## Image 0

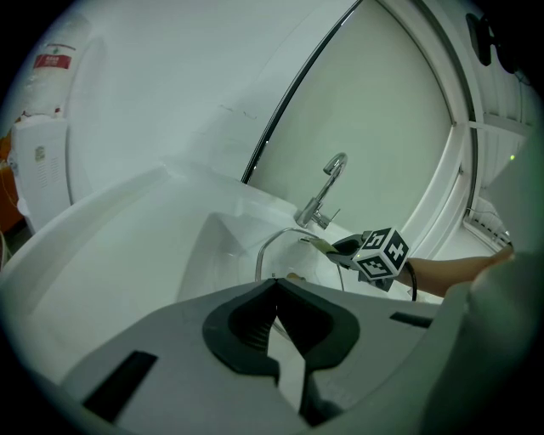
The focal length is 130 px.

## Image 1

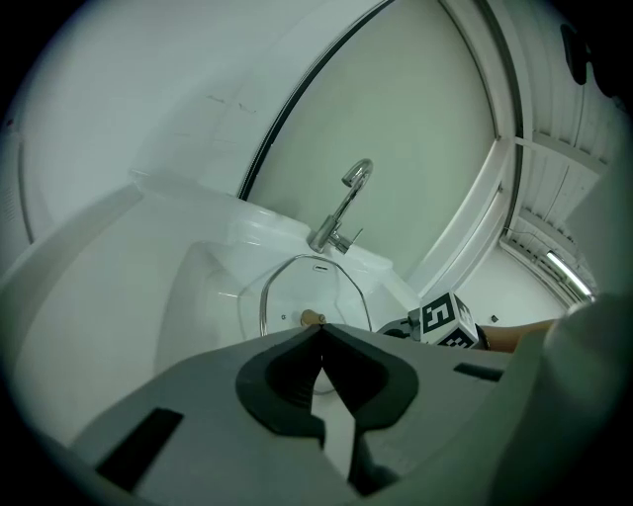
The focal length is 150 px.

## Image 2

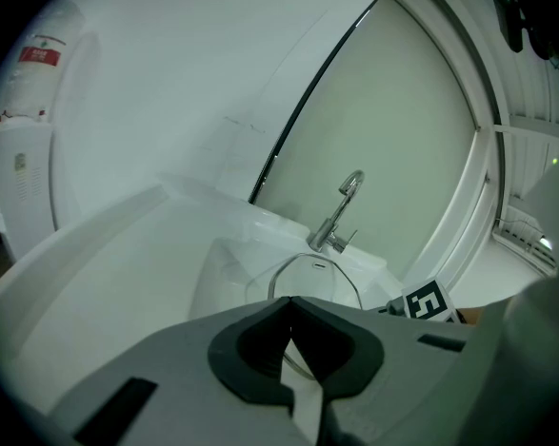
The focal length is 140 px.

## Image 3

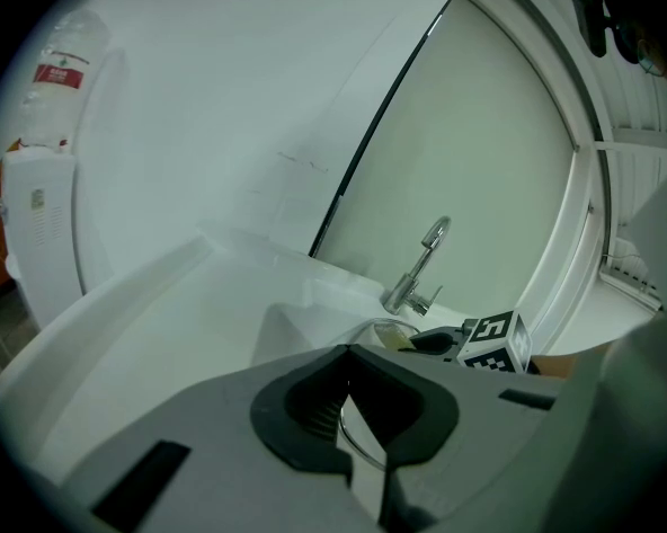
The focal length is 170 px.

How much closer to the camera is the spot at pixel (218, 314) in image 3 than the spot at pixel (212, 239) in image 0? 71 mm
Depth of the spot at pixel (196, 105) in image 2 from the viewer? approx. 296 mm
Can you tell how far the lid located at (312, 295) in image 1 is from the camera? approx. 431 mm
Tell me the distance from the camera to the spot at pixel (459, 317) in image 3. approx. 578 mm
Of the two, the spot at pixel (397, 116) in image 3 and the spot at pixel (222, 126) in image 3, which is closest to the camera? the spot at pixel (222, 126) in image 3
